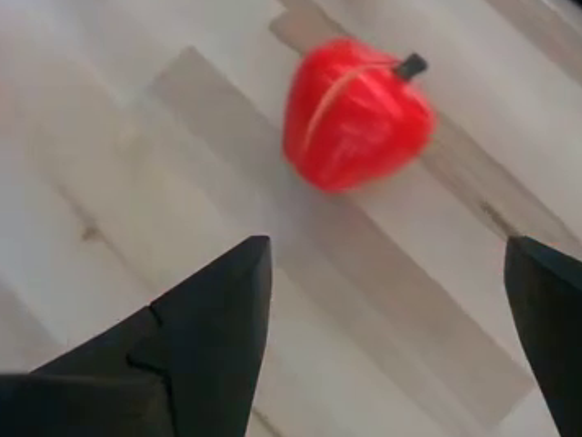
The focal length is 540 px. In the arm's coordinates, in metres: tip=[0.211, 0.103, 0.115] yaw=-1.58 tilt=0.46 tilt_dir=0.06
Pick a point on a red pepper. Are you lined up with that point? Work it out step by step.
Red pepper: pixel (360, 118)
Spot straight below the gripper: (386, 239)
Gap right in the image ≈ -0.011 m
Gap up in the image ≈ 0.045 m
Image right, in the arm's axes = (cos(yaw), sin(yaw)) = (cos(-1.58), sin(-1.58)) = (-0.009, -1.000)
Image up, in the arm's axes = (-sin(yaw), cos(yaw)) = (1.000, -0.009)
Move = gap right × image right + gap up × image up = -0.011 × (-0.009, -1.000) + 0.045 × (1.000, -0.009) = (0.045, 0.011) m
New position = tip + move = (0.211, 0.103) + (0.045, 0.011) = (0.256, 0.114) m
Length of the move = √(0.045² + 0.011²) = 0.046 m
Lined up (within 0.02 m)? 0.046 ≥ 0.02, so no
